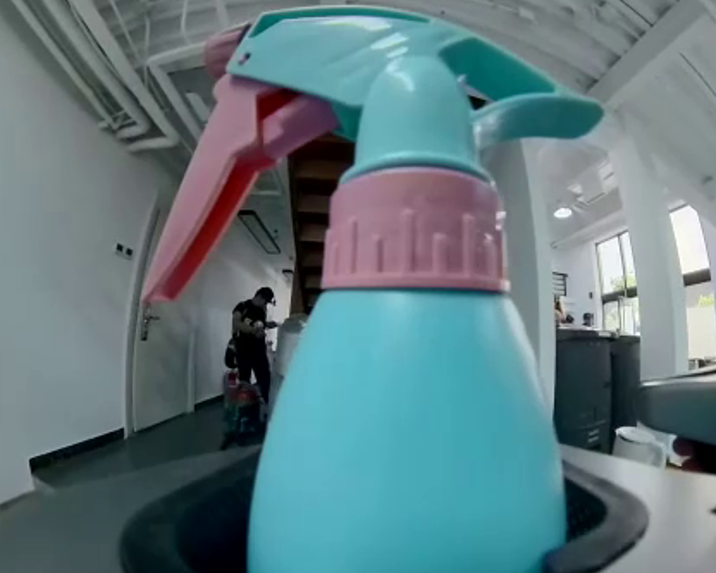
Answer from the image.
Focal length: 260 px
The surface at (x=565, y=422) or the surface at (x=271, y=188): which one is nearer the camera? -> the surface at (x=565, y=422)
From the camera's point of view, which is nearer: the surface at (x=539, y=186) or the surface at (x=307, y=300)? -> the surface at (x=539, y=186)
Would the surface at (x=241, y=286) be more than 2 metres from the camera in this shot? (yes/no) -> yes
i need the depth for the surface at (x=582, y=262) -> about 4.89 metres
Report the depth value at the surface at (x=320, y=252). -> about 2.46 metres
